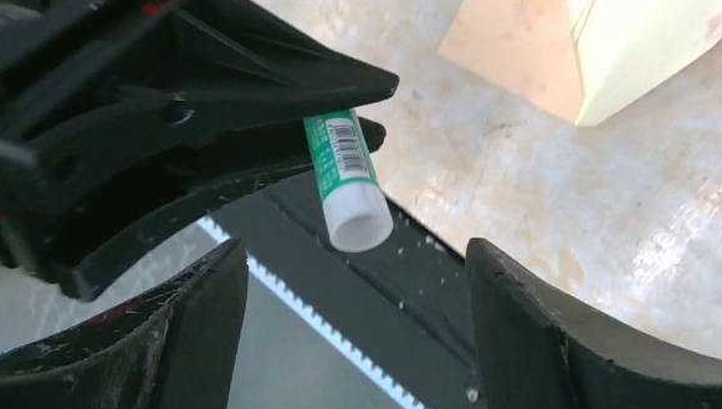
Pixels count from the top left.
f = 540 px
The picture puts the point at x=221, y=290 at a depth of 121 millimeters.
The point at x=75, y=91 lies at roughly 141 millimeters from the camera.
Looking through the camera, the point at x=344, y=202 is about 161 millimeters away.
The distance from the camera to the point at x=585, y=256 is 379 millimeters.
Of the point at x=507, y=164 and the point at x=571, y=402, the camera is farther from the point at x=507, y=164.
